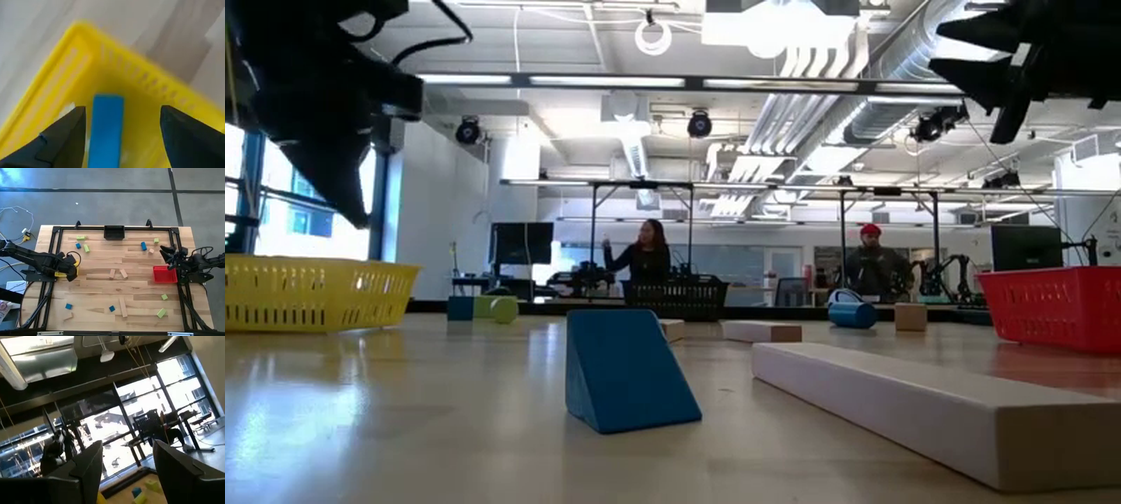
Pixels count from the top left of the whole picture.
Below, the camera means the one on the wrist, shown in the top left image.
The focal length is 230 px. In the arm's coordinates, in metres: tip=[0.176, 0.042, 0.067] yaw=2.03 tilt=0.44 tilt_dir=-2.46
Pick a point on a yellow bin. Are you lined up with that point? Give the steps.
Yellow bin: at (55, 90)
Where the gripper would land: (128, 108)
Error right in the image: about -0.055 m
Error up in the image: about 0.015 m
Image right, in the arm's axes = (cos(yaw), sin(yaw)) = (cos(2.03), sin(2.03)) = (-0.443, 0.896)
Image up, in the arm's axes = (-sin(yaw), cos(yaw)) = (-0.896, -0.443)
Move = error right * image right + error up * image up = -0.055 * (-0.443, 0.896) + 0.015 * (-0.896, -0.443) = (0.011, -0.056) m
Target = tip + move = (0.176, 0.042) + (0.011, -0.056) = (0.187, -0.014) m
Length of the move = sqrt(0.011^2 + (-0.056)^2) = 0.057 m
Lined up (within 0.02 m)? 0.057 >= 0.02, so no
